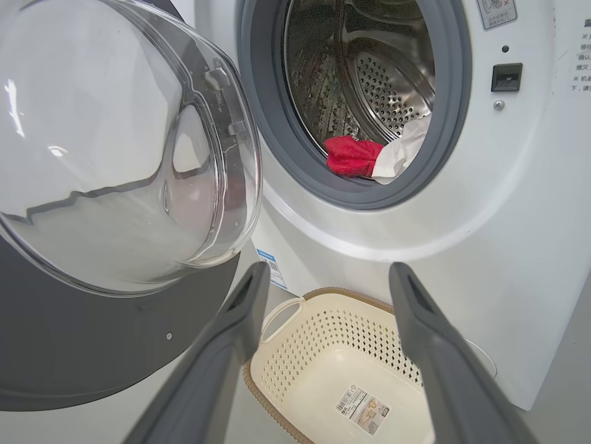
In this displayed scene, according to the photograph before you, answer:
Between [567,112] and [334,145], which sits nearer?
[567,112]

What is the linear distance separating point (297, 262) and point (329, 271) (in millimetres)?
93

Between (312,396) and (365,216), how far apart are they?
34.0cm

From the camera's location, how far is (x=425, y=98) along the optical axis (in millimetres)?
639

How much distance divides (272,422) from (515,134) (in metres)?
0.551

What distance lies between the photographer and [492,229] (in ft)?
0.964

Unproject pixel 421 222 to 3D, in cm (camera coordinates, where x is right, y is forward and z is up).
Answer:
(15.9, 37.5, -0.1)

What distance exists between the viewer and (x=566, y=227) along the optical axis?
245mm

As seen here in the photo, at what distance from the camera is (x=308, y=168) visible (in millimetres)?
511

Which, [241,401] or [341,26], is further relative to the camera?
[341,26]

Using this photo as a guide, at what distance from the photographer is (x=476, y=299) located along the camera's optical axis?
0.352m

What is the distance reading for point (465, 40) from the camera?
253mm

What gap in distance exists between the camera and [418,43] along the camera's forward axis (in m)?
0.601

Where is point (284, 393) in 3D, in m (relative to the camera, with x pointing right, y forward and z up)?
(-0.021, 0.526, -0.308)

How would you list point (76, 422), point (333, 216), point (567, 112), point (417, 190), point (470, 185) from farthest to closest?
point (76, 422), point (333, 216), point (417, 190), point (470, 185), point (567, 112)

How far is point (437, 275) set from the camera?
375 millimetres

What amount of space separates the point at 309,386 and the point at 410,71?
66.6 centimetres

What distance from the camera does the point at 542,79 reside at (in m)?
0.220

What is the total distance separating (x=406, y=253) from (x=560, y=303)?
0.585ft

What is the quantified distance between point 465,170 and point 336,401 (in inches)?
16.92

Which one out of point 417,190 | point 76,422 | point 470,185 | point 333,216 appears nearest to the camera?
point 470,185

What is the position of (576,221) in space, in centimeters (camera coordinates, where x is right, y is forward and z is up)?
(24.0, 23.8, 0.1)

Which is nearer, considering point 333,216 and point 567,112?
point 567,112
